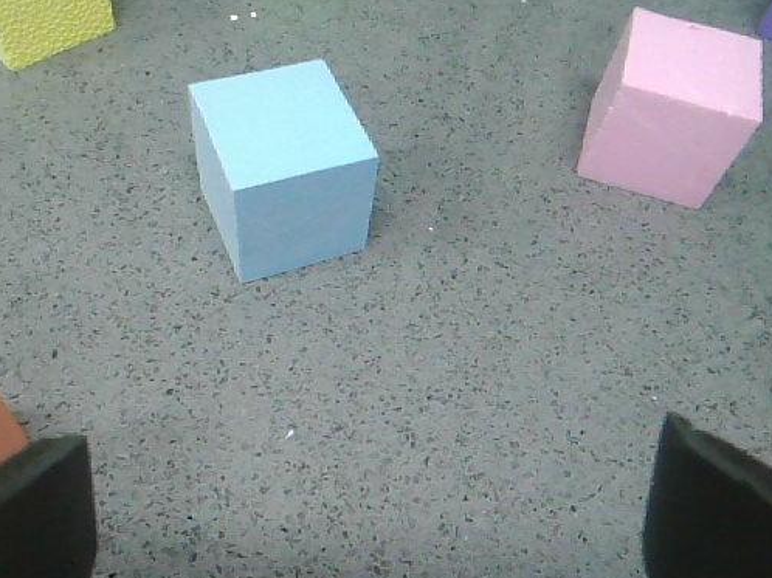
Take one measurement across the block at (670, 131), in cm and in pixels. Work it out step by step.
Physical size ≈ 8.1 cm
Edge pixels: (653, 195), (701, 25)
Apparent size = √((701 - 653)² + (195 - 25)²) = 177 px
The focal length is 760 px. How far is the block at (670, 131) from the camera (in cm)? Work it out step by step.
Distance from the camera = focal length × physical size / apparent size = 760 × 8.1 / 177 = 34.8 cm
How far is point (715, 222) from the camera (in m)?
0.38
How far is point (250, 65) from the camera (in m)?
0.41
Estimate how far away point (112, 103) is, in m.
0.38
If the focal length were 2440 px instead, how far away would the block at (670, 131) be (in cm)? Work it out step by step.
Distance from the camera = focal length × physical size / apparent size = 2440 × 8.1 / 177 = 111.7 cm
